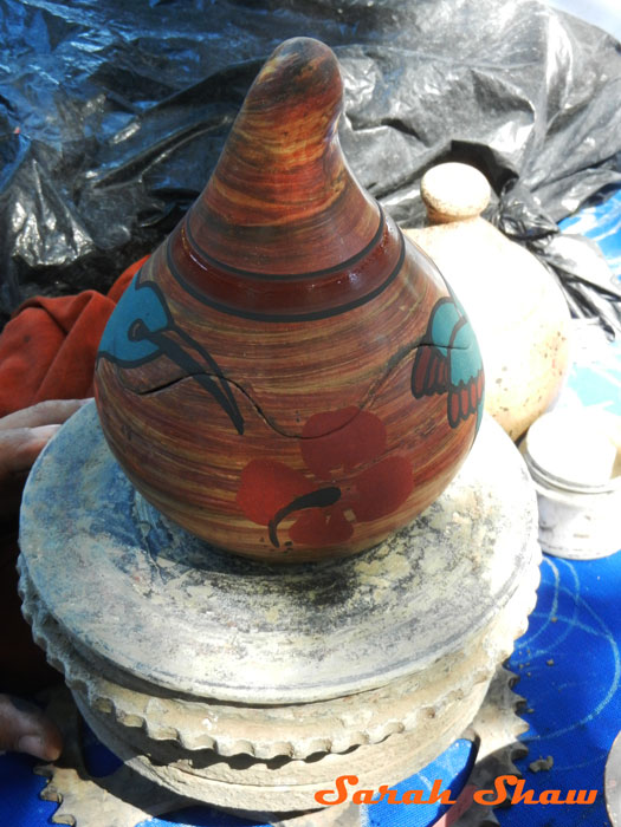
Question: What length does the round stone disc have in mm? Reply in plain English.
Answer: About 200 millimetres.

